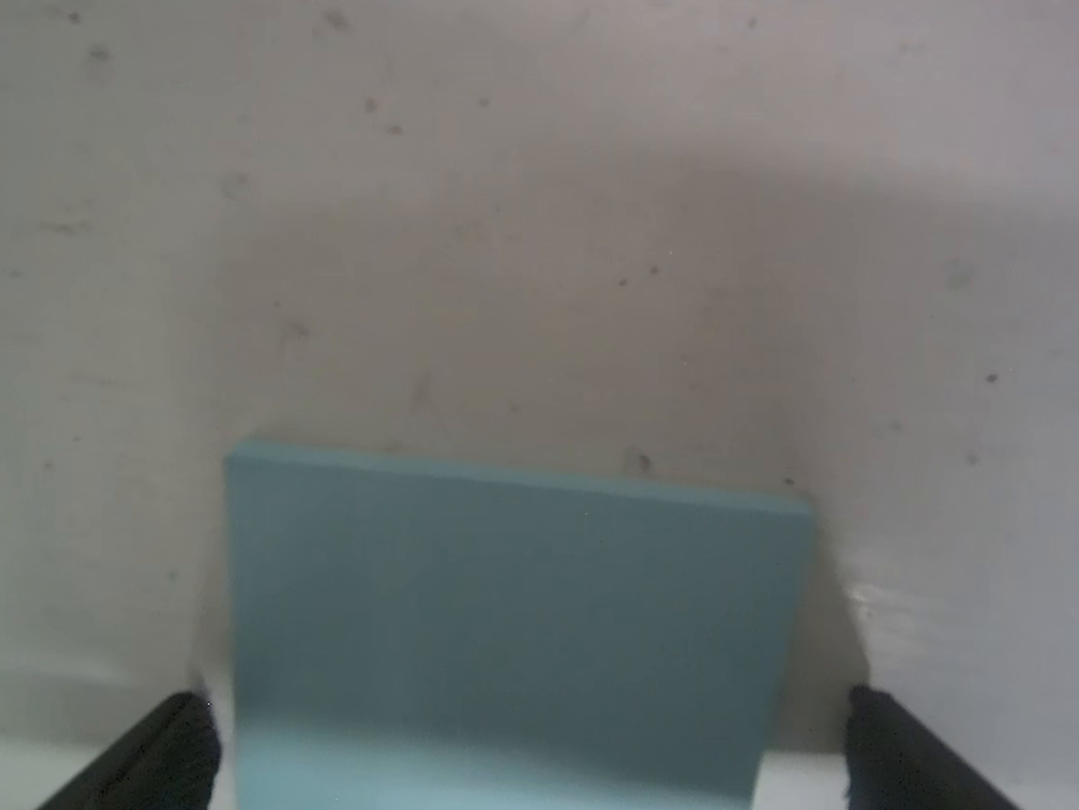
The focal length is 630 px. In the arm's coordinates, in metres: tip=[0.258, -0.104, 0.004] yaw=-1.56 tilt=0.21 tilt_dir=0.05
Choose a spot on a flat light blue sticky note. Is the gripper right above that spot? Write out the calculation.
Flat light blue sticky note: pixel (511, 592)
Where the gripper would land: (543, 725)
Gap right in the image ~ -0.005 m
Gap up in the image ~ 0.025 m
Image right, in the arm's axes = (cos(yaw), sin(yaw)) = (cos(-1.56), sin(-1.56)) = (0.011, -1.000)
Image up, in the arm's axes = (-sin(yaw), cos(yaw)) = (1.000, 0.011)
Move = gap right * image right + gap up * image up = -0.005 * (0.011, -1.000) + 0.025 * (1.000, 0.011) = (0.025, 0.005) m
New position = tip + move = (0.258, -0.104) + (0.025, 0.005) = (0.283, -0.099) m
Distance to move = sqrt(0.025**2 + 0.005**2) = 0.025 m
Lined up (within 0.02 m)? 0.025 >= 0.02, so no
